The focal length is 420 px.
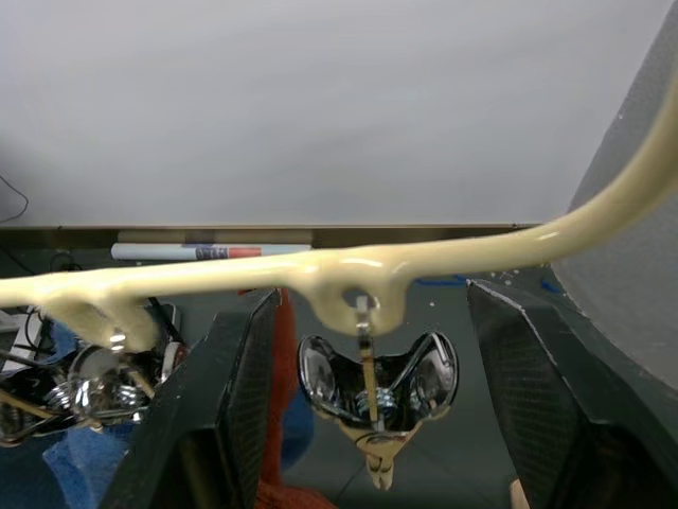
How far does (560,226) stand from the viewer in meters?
0.085

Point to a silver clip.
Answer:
(371, 381)

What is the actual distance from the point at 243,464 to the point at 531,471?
5.2cm

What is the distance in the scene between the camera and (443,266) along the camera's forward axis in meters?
0.088

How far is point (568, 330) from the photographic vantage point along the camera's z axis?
0.073 m

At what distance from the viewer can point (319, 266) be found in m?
0.088

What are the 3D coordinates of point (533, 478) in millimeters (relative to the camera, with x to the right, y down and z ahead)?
(35, 40, 74)

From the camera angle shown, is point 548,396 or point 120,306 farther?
point 120,306

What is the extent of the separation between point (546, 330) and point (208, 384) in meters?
0.059

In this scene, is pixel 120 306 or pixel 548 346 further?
pixel 120 306

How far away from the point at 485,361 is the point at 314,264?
0.149 ft

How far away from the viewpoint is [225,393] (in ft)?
0.209

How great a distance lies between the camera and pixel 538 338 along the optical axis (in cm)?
7.2

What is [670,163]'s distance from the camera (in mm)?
73

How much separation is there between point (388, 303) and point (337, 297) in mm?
11

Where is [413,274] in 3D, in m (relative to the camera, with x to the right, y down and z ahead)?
(0.016, 0.004, 0.087)

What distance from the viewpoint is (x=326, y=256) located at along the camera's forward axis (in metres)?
0.089
